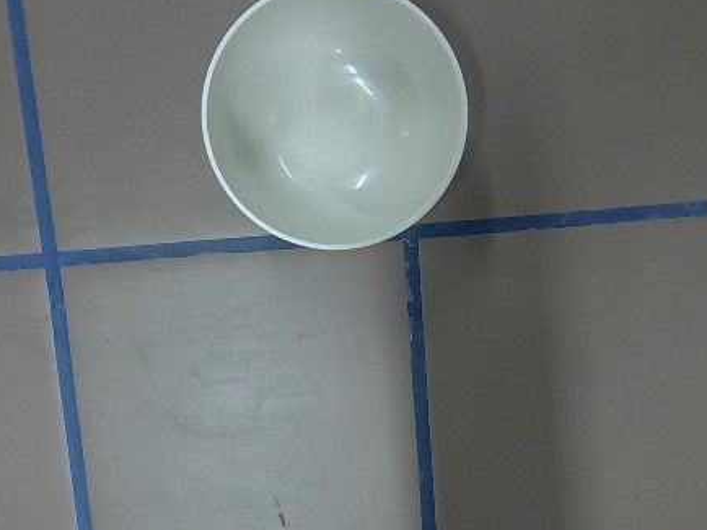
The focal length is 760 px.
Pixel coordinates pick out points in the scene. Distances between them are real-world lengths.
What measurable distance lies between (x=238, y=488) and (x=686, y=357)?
32.1 centimetres

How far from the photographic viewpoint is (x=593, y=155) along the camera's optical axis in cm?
49.9

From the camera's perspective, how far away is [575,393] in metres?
0.514

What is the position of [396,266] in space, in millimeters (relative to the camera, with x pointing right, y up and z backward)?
(29, -1, -509)

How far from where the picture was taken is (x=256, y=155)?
0.488 m

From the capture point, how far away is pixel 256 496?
1.715ft

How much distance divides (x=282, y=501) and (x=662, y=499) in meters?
0.266

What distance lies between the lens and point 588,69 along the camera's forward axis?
49.4 centimetres

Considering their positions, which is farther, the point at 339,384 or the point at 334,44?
the point at 339,384

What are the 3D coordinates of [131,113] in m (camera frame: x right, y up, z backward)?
(-0.145, 0.099, -0.500)

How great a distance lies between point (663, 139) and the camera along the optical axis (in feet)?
1.633

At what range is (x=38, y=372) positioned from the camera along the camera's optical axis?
51.5 centimetres

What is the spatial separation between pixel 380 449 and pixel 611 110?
0.900 ft

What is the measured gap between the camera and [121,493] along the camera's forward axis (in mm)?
523

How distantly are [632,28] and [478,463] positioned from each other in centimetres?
30.6

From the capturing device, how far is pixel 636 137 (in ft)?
1.633

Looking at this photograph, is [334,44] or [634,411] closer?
[334,44]

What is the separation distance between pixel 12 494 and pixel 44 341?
113 mm

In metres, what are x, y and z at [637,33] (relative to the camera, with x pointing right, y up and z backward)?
(0.183, 0.149, -0.492)

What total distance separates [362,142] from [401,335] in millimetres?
131
